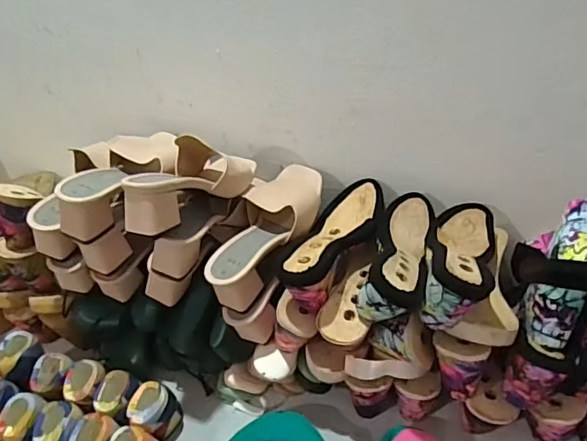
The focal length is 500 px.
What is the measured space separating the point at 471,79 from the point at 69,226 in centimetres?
52.0

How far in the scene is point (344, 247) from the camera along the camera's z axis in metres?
0.639

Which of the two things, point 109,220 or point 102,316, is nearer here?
point 109,220

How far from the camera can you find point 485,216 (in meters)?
0.665

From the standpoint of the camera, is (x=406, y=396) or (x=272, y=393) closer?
(x=406, y=396)

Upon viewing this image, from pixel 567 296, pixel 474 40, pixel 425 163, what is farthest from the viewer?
pixel 425 163

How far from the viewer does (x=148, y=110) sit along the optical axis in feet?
2.524

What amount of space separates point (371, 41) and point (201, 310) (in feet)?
1.330

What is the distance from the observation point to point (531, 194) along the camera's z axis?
0.659 meters

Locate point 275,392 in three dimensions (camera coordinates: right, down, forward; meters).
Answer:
(-0.025, 0.242, 0.707)

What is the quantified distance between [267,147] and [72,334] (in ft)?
1.311

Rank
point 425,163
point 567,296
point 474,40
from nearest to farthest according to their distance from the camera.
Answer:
1. point 567,296
2. point 474,40
3. point 425,163

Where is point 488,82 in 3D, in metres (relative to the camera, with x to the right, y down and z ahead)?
(0.243, -0.171, 0.626)

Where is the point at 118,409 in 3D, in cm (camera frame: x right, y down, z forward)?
(-22.6, 24.4, 65.0)

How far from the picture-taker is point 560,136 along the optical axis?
24.26 inches

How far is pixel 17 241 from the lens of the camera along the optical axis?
685mm

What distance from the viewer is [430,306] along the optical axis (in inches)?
20.73

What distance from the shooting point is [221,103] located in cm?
72.5

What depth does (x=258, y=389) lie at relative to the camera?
2.302 feet

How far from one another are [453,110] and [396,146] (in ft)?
0.287

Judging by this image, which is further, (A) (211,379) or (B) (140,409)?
(A) (211,379)

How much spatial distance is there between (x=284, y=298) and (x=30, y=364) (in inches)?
14.92

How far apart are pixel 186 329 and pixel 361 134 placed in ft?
1.157
